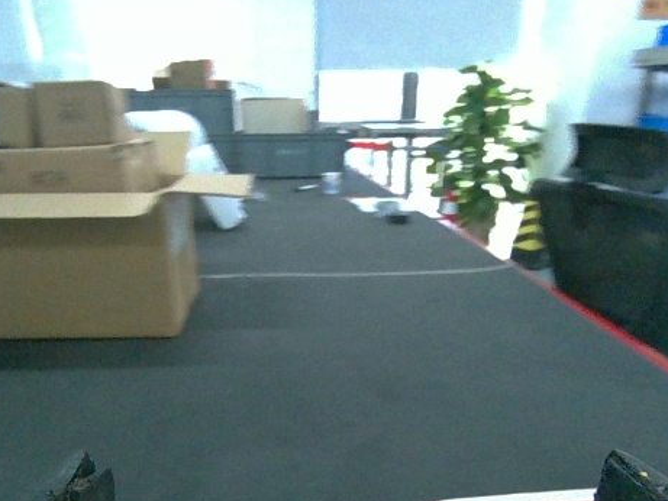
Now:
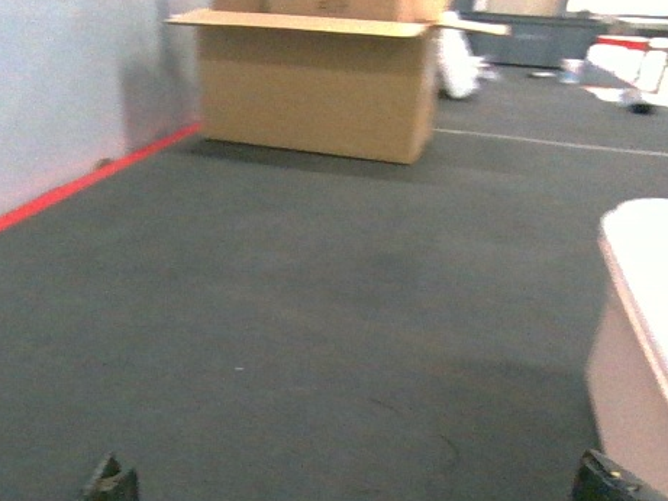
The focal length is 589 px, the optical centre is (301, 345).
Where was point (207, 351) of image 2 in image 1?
out of view
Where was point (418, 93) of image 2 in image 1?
[167, 262]
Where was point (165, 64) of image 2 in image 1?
out of view
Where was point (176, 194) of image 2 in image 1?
out of view
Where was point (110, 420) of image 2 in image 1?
out of view
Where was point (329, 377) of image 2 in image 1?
out of view
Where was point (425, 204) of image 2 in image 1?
[192, 400]
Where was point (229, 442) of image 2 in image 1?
out of view
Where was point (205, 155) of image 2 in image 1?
out of view
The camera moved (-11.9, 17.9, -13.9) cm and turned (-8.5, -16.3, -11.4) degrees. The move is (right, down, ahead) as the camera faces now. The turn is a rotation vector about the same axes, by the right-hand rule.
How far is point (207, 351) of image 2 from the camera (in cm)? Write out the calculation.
Match in image 1: out of view, so can't triangulate
Depth ≈ 56.9 cm
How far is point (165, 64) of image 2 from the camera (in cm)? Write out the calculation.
Match in image 1: out of view, so can't triangulate
Depth ≈ 124.5 cm
